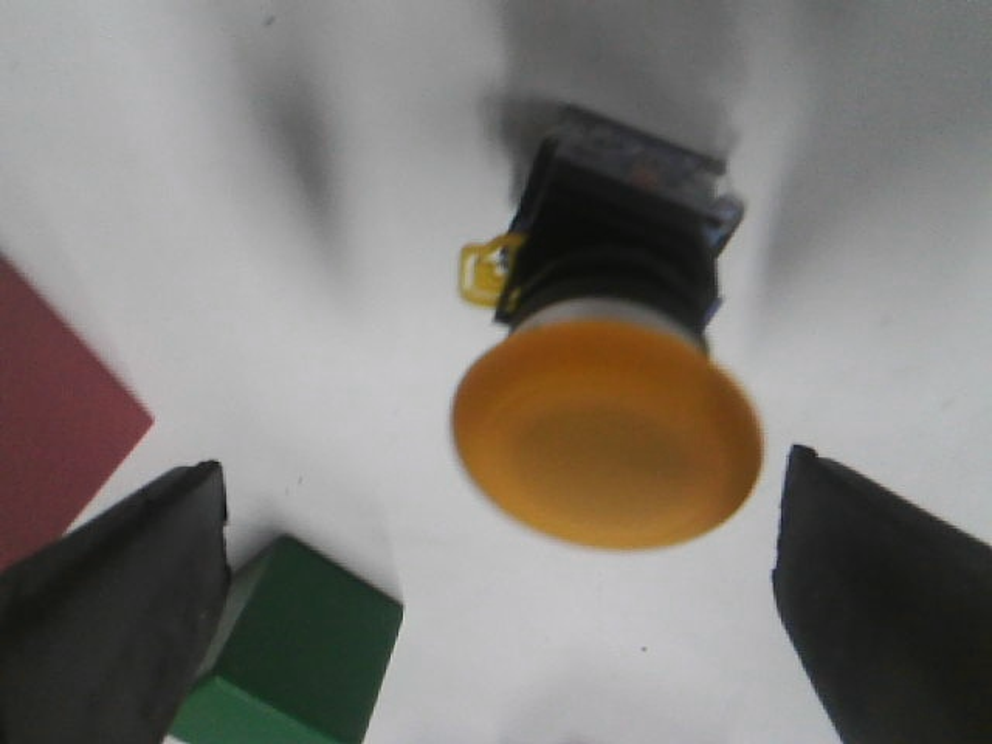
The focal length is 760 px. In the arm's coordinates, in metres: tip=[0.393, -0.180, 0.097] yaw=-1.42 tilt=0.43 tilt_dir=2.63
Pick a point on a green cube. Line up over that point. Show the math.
Green cube: pixel (298, 657)
Going straight down, the gripper lands at: (573, 323)
Gap right in the picture ≈ -0.059 m
Gap up in the picture ≈ -0.106 m
Picture right, in the arm's axes = (cos(yaw), sin(yaw)) = (cos(-1.42), sin(-1.42)) = (0.150, -0.989)
Picture up, in the arm's axes = (-sin(yaw), cos(yaw)) = (0.989, 0.150)
Move = gap right × picture right + gap up × picture up = -0.059 × (0.150, -0.989) + (-0.106) × (0.989, 0.150) = (-0.114, 0.042) m
Target = tip + move = (0.393, -0.180) + (-0.114, 0.042) = (0.279, -0.138) m
Distance to move = √((-0.114)² + 0.042²) = 0.121 m
Lined up before the move (within 0.02 m)? 0.121 ≥ 0.02, so no
